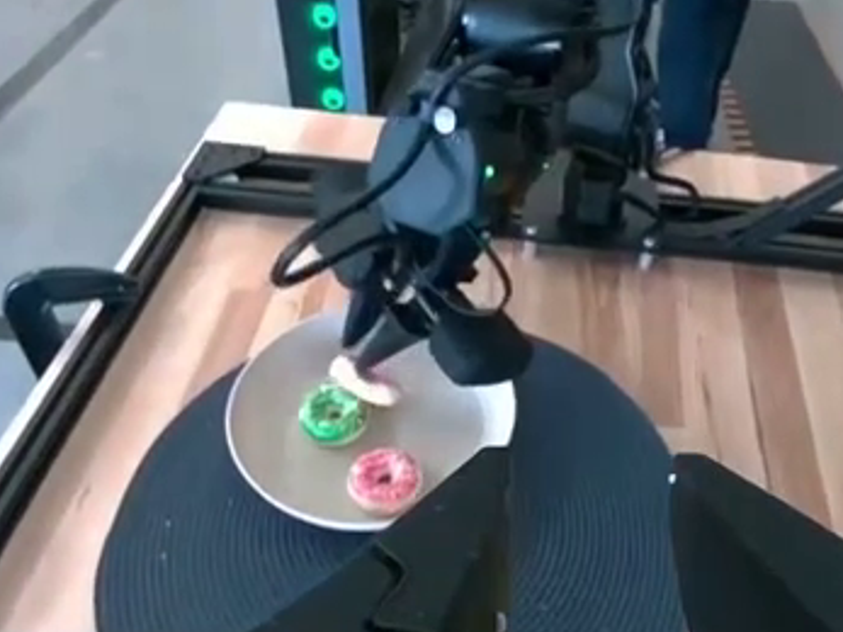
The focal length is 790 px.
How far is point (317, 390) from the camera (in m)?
0.573
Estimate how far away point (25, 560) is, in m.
0.485
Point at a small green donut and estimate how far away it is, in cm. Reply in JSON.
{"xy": [334, 412], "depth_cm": 55.7}
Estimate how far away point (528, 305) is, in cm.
68.7
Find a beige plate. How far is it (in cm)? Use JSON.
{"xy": [448, 419], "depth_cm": 57.9}
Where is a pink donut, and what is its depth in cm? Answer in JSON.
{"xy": [382, 472], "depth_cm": 52.4}
